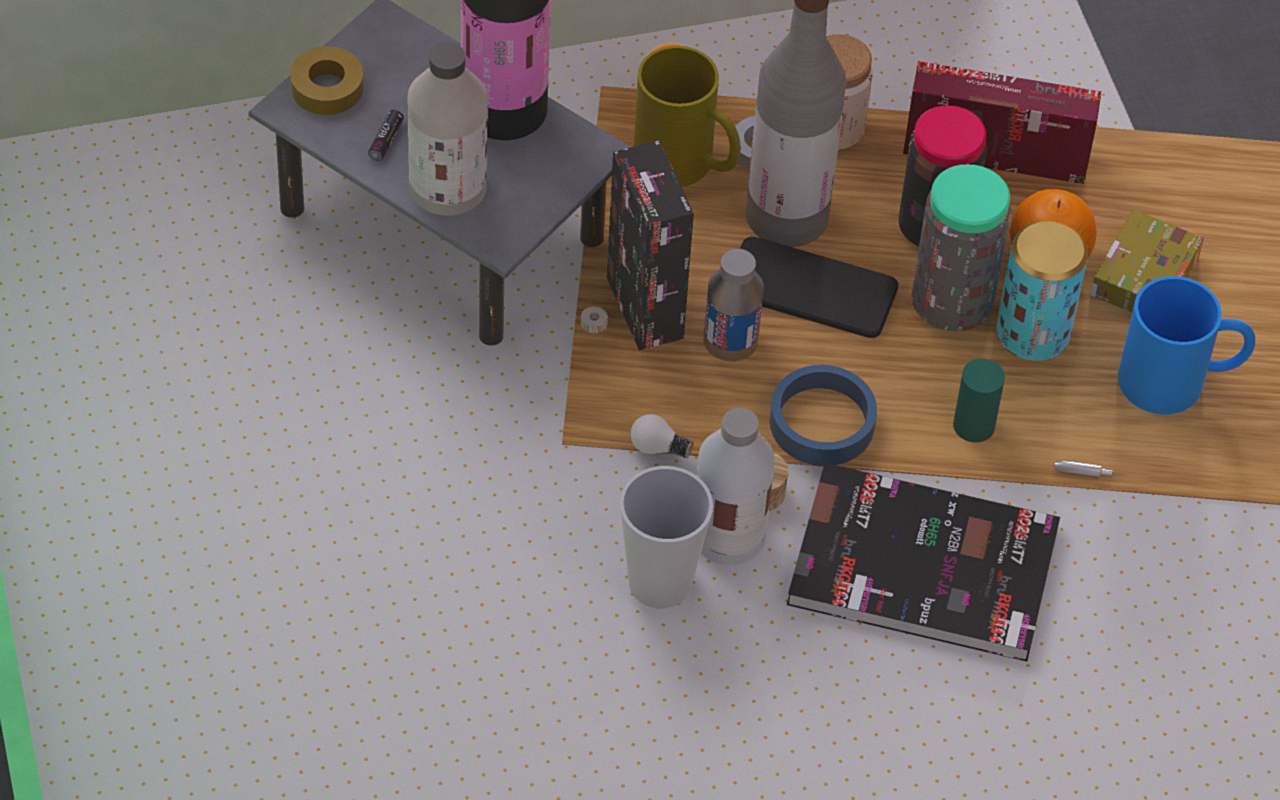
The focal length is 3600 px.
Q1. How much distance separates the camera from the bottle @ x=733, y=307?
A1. 3.11 m

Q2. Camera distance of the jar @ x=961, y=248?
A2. 3.10 m

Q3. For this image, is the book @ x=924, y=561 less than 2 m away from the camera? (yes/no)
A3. No

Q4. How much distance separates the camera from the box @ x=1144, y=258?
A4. 3.23 m

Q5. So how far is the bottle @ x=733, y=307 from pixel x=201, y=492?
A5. 0.48 m

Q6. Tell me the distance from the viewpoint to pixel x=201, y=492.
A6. 3.07 m

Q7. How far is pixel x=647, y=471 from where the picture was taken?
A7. 2.96 m

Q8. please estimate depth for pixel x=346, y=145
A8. 3.14 m

